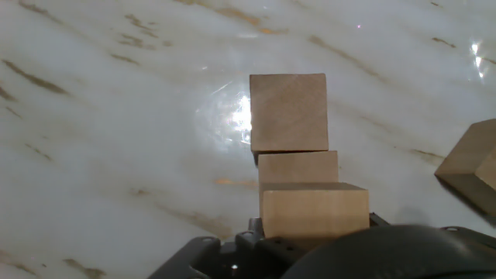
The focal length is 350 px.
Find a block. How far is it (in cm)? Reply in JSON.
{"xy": [288, 96], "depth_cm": 26.2}
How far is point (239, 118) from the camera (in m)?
0.321
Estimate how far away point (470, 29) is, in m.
0.326
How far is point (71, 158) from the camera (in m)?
0.321
